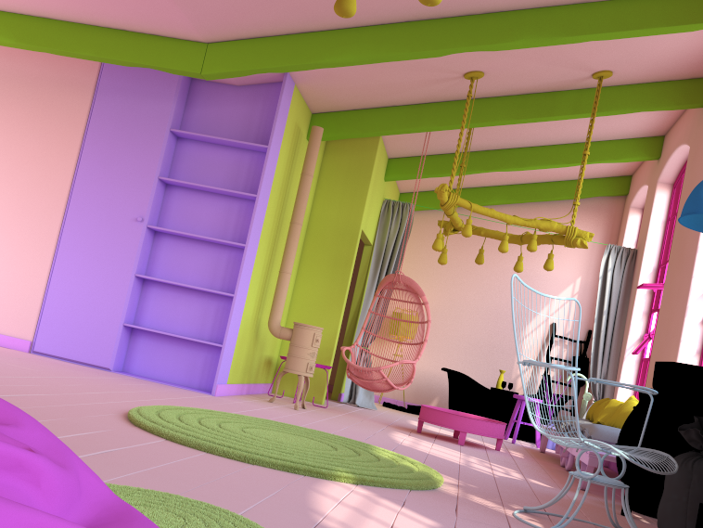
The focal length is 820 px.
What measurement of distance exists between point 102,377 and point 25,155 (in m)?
2.53

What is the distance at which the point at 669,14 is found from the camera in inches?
255

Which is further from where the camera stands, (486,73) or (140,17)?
(486,73)

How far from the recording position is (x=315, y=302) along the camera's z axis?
9.60m

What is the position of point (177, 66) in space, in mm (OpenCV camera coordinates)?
(-1473, -1672, 6989)

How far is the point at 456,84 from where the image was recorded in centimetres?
826

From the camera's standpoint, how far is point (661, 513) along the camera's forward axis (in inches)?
183

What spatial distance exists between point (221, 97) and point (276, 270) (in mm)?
1885

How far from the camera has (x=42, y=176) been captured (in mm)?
7893

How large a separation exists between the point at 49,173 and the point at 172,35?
1.97 metres

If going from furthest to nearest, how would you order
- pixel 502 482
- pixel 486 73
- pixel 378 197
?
pixel 378 197 > pixel 486 73 > pixel 502 482

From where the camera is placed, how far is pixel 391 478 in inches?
167

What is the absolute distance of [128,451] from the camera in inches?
142

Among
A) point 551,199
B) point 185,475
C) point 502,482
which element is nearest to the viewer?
point 185,475

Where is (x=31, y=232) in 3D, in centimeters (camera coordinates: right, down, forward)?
(-307, -30, 783)

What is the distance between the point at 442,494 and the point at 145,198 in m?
4.49

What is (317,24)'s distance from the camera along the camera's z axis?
674 centimetres

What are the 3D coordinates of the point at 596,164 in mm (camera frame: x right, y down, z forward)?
(3439, -1389, 11634)

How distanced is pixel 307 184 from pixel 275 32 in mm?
1834

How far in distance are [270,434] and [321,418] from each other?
108 inches

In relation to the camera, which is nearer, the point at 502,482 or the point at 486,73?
the point at 502,482

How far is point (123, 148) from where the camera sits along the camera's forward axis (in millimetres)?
7796

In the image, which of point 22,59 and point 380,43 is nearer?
point 380,43
